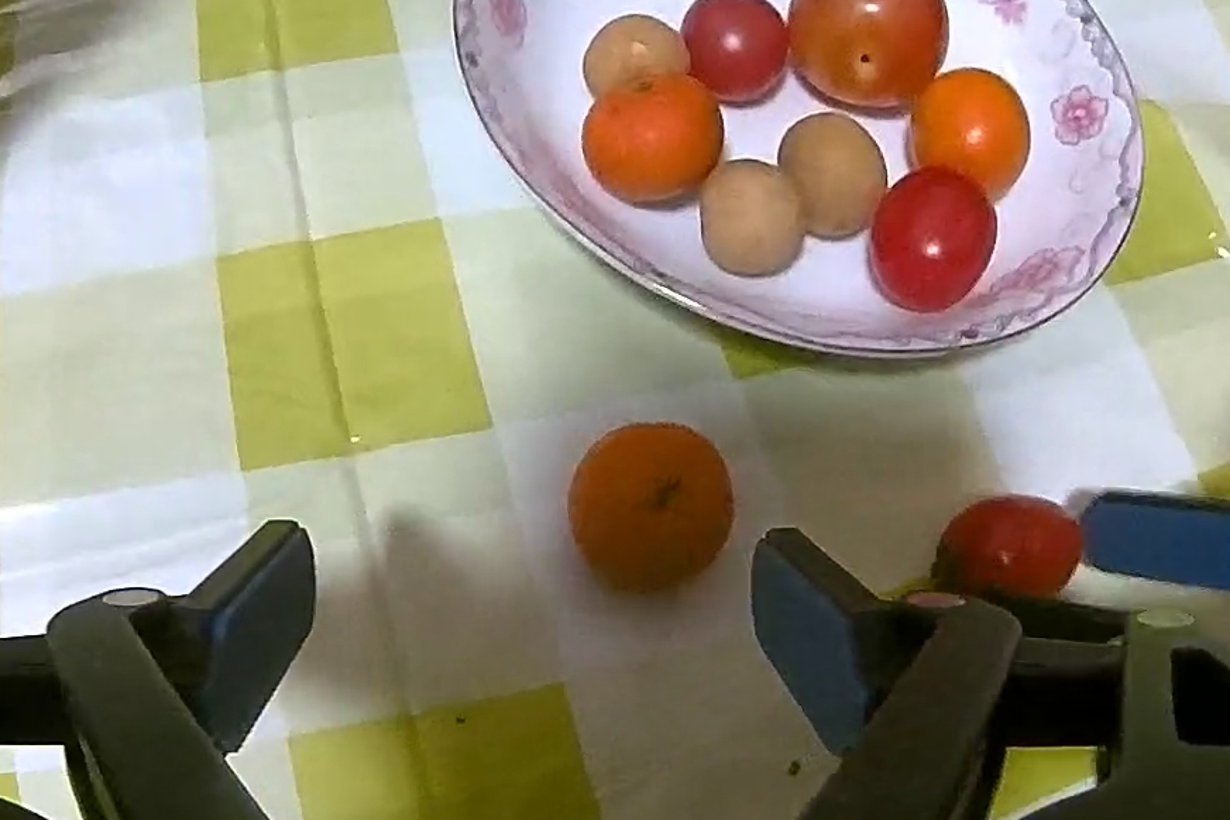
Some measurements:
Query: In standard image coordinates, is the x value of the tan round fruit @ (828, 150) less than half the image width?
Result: No.
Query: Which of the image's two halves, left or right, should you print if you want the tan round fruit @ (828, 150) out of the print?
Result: Left.
